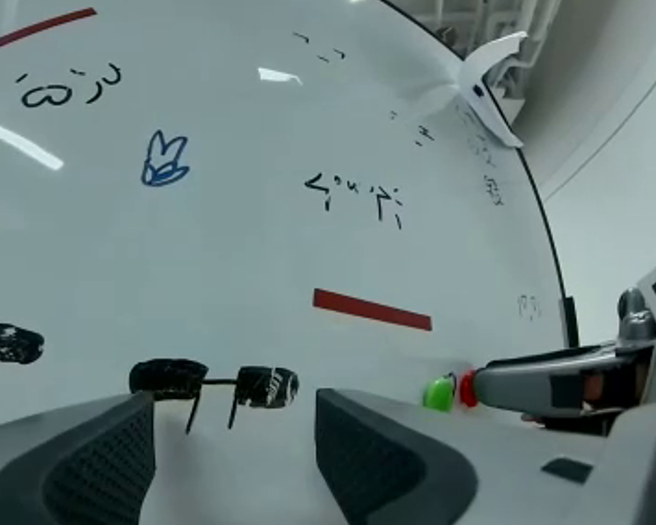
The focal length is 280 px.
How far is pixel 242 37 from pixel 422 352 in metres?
0.279

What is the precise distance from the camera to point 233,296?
12.7 cm

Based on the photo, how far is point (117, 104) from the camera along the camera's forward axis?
112 mm

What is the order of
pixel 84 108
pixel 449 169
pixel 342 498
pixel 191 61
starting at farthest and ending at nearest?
pixel 449 169
pixel 191 61
pixel 84 108
pixel 342 498

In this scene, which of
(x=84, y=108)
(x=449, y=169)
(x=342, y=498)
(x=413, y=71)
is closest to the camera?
(x=342, y=498)

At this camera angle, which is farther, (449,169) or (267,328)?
(449,169)

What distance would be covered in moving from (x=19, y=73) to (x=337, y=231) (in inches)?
8.79

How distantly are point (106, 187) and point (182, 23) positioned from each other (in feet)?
0.534

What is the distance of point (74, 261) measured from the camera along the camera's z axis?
0.086 meters

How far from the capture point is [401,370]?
0.601ft

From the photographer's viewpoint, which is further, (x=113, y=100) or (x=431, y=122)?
(x=431, y=122)

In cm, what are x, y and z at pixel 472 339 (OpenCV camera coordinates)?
(12.9, 6.6, 24.6)

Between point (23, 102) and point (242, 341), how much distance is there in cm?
17.9

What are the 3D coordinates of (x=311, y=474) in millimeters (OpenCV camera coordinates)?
(-2, 110, 128)

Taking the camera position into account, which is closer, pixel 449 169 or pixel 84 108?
pixel 84 108

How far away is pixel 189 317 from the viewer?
0.367 feet

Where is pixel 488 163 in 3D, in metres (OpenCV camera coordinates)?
(0.246, -0.142, 0.407)

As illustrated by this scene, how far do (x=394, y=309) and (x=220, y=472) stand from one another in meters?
0.141

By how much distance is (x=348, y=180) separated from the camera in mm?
200

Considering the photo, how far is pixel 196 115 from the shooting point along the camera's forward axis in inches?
5.55

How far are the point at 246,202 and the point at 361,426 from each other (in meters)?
0.119

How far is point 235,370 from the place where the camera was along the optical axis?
0.119m

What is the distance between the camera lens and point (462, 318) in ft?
0.796
